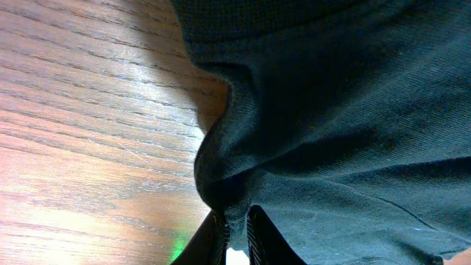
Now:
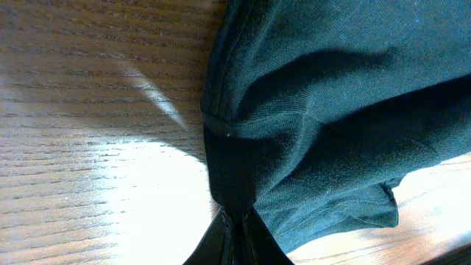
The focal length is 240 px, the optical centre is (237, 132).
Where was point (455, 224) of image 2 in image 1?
out of view
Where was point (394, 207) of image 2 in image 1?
out of view
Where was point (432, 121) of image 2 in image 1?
out of view
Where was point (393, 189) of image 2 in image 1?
out of view
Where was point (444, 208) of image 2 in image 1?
out of view
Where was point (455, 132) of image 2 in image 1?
out of view
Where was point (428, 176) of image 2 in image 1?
out of view
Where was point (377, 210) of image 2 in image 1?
out of view
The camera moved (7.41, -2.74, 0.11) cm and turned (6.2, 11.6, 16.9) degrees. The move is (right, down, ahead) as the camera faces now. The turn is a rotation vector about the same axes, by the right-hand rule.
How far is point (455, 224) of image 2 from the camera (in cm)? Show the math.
Match in image 1: out of view, so can't triangulate
Depth by eye ≈ 30.0 cm
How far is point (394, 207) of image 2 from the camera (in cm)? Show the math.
Match in image 1: out of view, so can't triangulate
Depth by eye ≈ 19.1 cm
